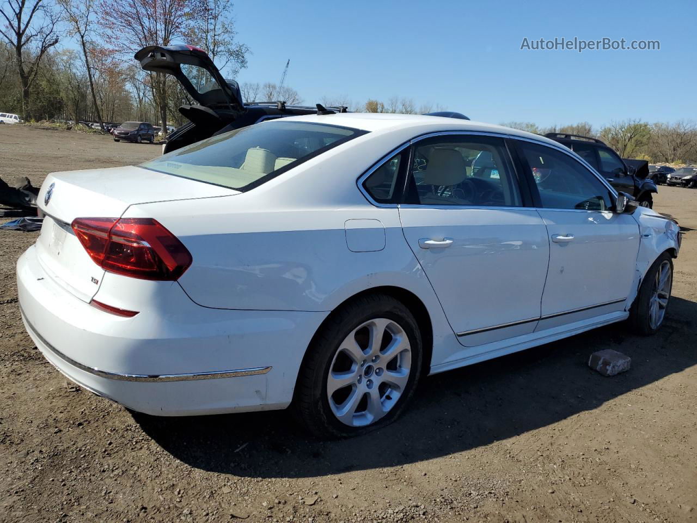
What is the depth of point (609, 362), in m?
3.90
